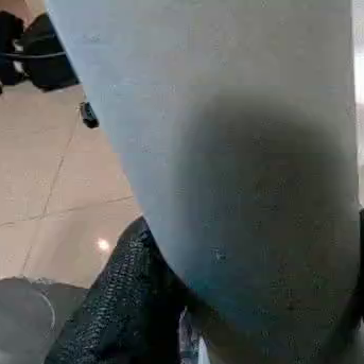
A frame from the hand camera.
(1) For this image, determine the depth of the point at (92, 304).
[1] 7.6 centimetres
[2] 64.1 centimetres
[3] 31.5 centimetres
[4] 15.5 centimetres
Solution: 1
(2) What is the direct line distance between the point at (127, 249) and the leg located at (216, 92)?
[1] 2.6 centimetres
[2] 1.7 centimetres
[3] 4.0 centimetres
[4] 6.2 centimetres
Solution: 3
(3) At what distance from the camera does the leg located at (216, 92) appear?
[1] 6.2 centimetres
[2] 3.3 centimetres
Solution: 1
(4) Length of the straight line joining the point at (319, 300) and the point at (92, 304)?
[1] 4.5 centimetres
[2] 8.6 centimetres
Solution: 1
